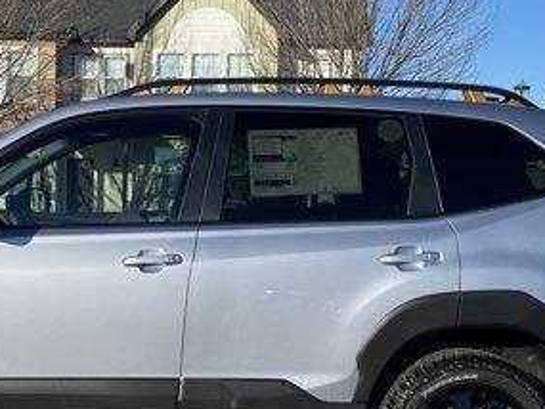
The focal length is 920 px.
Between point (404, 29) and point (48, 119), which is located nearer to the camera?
point (48, 119)

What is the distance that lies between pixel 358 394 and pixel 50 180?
1677 mm

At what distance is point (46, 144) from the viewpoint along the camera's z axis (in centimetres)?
417

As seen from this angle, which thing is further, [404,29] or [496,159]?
[404,29]

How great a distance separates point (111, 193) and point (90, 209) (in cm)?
12

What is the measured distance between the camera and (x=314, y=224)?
13.5ft

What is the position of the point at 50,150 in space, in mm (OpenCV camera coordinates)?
(-1014, -254, 4167)

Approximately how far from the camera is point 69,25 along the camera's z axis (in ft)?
68.8

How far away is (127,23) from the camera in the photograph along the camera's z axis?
1201 inches

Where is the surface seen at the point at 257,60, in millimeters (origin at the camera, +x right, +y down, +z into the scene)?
(-450, -3911, 25583)

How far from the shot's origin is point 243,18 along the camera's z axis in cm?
2945

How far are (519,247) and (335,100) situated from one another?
105 centimetres

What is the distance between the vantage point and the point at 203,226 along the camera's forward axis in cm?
407

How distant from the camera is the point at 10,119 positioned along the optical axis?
68.3ft

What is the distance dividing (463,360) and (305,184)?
1042mm

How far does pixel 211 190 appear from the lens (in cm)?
414

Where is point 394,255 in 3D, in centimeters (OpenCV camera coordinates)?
(52, 22, 410)

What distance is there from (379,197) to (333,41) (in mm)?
17552

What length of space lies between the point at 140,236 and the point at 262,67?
20969 millimetres

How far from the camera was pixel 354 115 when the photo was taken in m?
4.36

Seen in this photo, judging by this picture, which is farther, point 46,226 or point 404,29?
point 404,29
